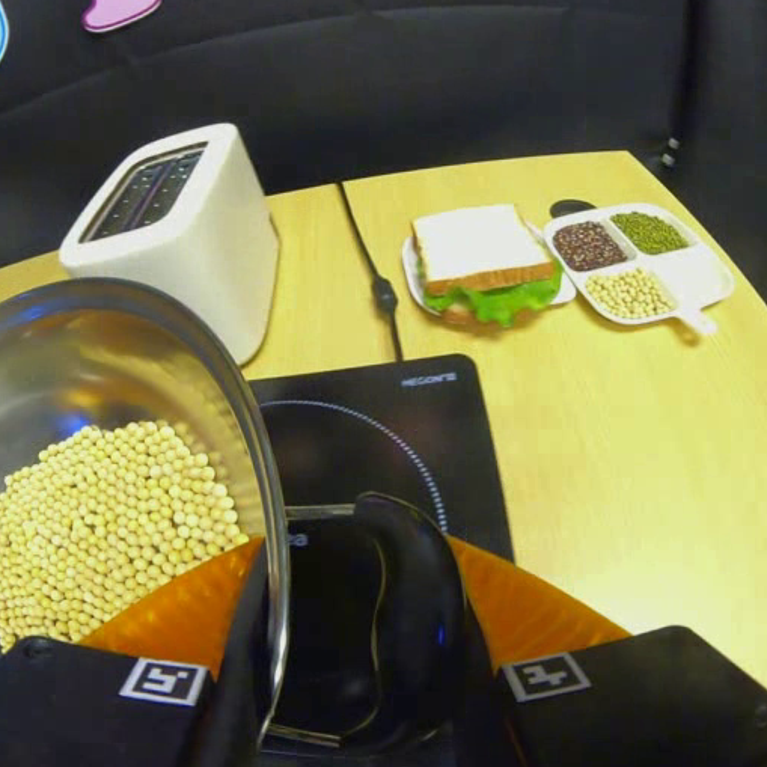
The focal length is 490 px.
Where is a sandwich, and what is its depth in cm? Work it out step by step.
Location: (488, 270)
Edges: (419, 275), (553, 259)
Span in pixels = √((553 − 419)² + (275 − 259)²) = 135 px
Actual span ≈ 10.7 cm
Distance from the camera = focal length × actual span ÷ span in pixels = 490 × 10.7 ÷ 135 = 38.8 cm
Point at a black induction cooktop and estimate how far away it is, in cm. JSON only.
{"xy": [375, 428], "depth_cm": 29.0}
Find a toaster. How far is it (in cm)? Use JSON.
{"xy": [174, 232], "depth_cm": 30.9}
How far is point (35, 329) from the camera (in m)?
0.197
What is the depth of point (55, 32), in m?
0.476
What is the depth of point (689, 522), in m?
0.224
